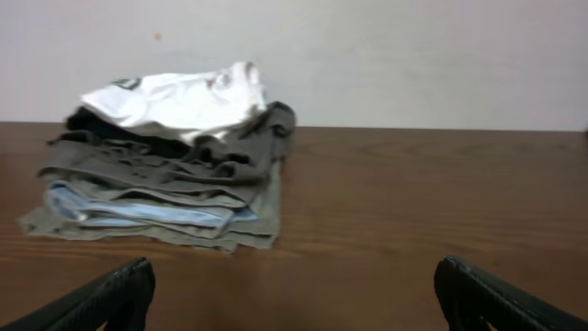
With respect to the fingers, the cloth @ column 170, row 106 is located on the left.
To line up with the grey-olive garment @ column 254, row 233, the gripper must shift left.
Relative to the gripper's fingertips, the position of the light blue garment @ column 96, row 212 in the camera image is higher.
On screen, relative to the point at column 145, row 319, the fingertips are higher.
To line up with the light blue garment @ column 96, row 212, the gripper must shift left.
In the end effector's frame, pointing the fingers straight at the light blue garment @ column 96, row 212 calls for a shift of 21.0 centimetres to the left and 10.9 centimetres down.
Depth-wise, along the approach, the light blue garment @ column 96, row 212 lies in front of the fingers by 18.6 centimetres.
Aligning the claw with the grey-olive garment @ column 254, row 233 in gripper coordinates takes 4.5 centimetres to the left and 13.6 centimetres down.
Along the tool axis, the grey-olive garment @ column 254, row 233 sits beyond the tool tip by 18.7 centimetres.
